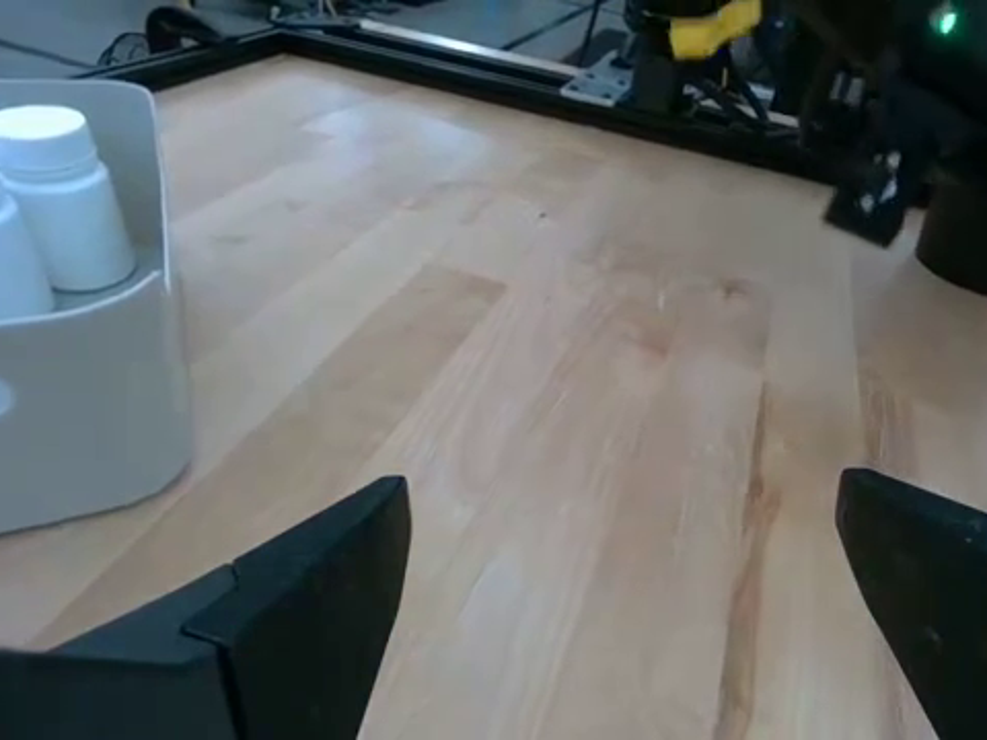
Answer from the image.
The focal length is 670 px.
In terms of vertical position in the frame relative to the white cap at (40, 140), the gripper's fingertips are further down.
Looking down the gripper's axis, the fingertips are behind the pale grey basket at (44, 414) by 3 inches.
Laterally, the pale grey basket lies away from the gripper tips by 6 inches left.
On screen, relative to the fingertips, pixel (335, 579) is lower.
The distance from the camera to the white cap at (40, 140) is 10 inches.
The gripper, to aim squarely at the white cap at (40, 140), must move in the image up.
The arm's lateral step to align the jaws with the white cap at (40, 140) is 9 inches left.
